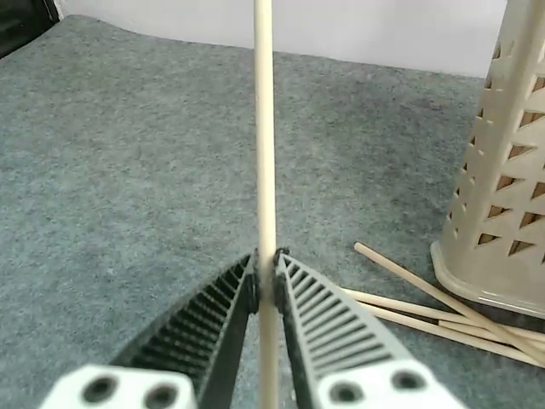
How far back from the lens is pixel [405, 105]? I need it in cm. Round it.
Answer: ~39 cm
How far back from the lens is pixel [363, 362]? I need it in cm. Round it.
Answer: ~8 cm
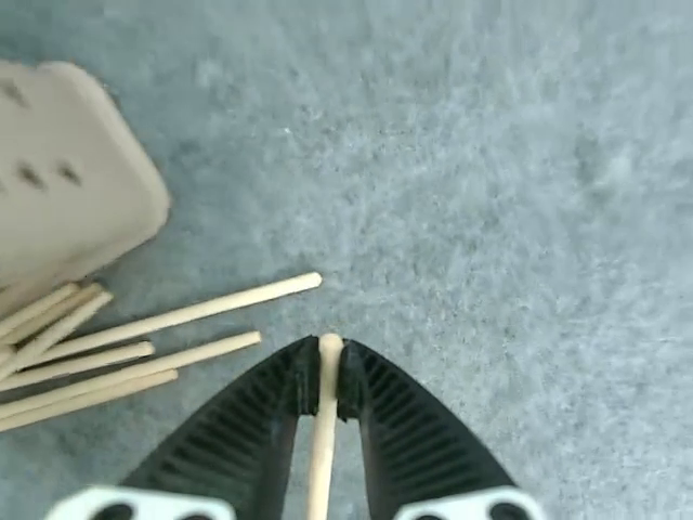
How far back from the lens is pixel [142, 216]? I need it in cm. Round it.
Answer: ~19 cm
How far back from the lens is pixel [106, 297]? I need it in cm. Round it.
Answer: ~20 cm
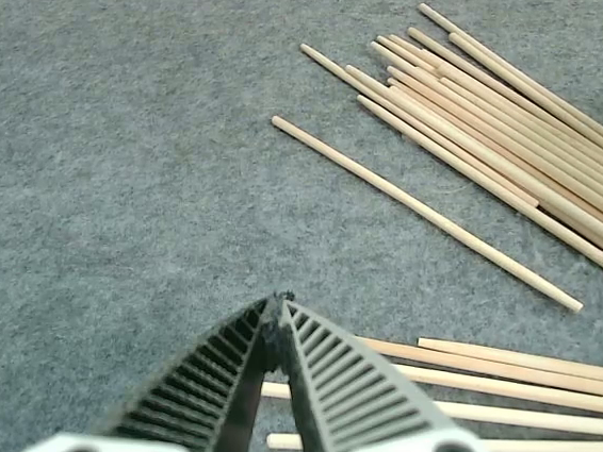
How far back from the lens is pixel [316, 254]? I need it in cm. Round it.
Answer: ~24 cm
How far back from the lens is pixel [509, 296]? I need it in cm. Round it.
Answer: ~22 cm
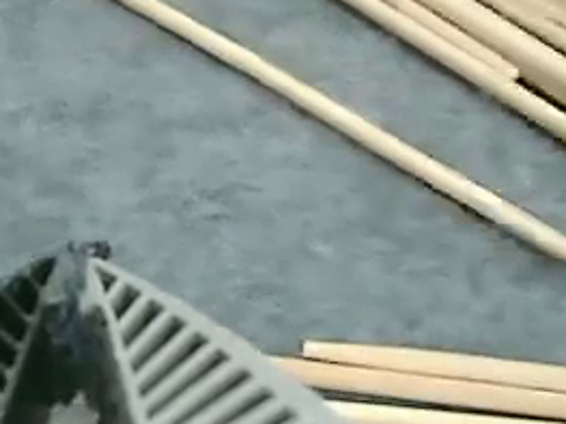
How far back from the lens is pixel [272, 334]? I need it in cm. Round it.
Answer: ~23 cm
How far back from the lens is pixel [89, 224]? I need it in cm. Round it.
Answer: ~25 cm
